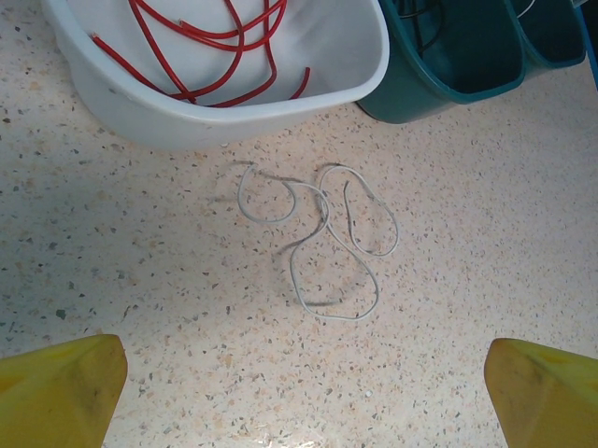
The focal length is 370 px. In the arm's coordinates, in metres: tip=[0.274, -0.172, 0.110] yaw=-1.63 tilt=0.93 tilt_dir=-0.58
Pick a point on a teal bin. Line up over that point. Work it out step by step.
Teal bin: at (458, 53)
Where the gripper would land: (189, 345)
Gap right in the image ≈ 0.211 m
Gap up in the image ≈ 0.252 m
Image right, in the arm's axes = (cos(yaw), sin(yaw)) = (cos(-1.63), sin(-1.63)) = (-0.059, -0.998)
Image up, in the arm's axes = (-sin(yaw), cos(yaw)) = (0.998, -0.059)
Move = gap right × image right + gap up × image up = 0.211 × (-0.059, -0.998) + 0.252 × (0.998, -0.059) = (0.239, -0.225) m
New position = tip + move = (0.274, -0.172) + (0.239, -0.225) = (0.513, -0.397) m
Length of the move = √(0.239² + (-0.225)²) = 0.328 m
Lined up before the move (within 0.02 m)? 0.328 ≥ 0.02, so no
